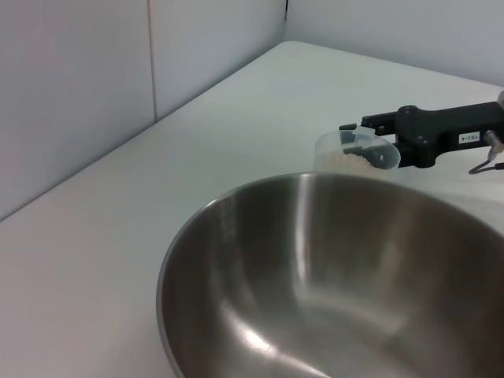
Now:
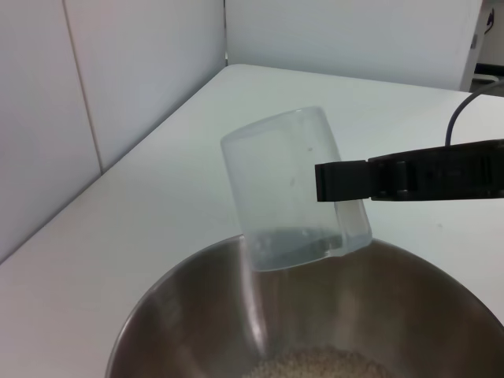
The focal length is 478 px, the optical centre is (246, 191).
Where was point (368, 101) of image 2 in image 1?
[423, 88]
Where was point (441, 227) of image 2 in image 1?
[488, 208]
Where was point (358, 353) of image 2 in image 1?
[395, 305]
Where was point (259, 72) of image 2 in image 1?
[315, 51]
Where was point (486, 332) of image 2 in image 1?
out of view
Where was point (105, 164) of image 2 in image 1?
[159, 114]
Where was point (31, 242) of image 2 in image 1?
[86, 172]
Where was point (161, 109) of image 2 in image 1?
[217, 72]
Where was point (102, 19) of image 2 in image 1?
out of view
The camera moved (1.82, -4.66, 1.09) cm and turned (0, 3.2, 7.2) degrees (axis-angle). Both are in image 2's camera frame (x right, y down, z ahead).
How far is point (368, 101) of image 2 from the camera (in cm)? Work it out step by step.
Match in image 1: (423, 88)
Lens distortion: small
Without the rotation = (423, 88) rotated by (0, -3.2, -7.2) degrees = (379, 71)
Parallax in y = 71 − 101 = -30 px
Pixels from centre = 71 − 191 = -120 px
Depth = (focal length × move down − pixels from centre × move ahead) ÷ parallax = (478 × (-4.66) − (-120) × 1.09) ÷ (-30) = (-2227.48 − (-130.8)) ÷ (-30) = -2096.68 ÷ (-30) = 69.9 cm
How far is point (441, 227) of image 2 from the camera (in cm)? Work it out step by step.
Match in image 1: (488, 208)
Lens distortion: small
Without the rotation = (488, 208) rotated by (0, -3.2, -7.2) degrees = (456, 180)
Parallax in y = 180 − 227 = -47 px
Pixels from centre = 180 − 191 = -11 px
Depth = (focal length × move down − pixels from centre × move ahead) ÷ parallax = (478 × (-4.66) − (-11) × 1.09) ÷ (-47) = (-2227.48 − (-11.99)) ÷ (-47) = -2215.49 ÷ (-47) = 47.1 cm
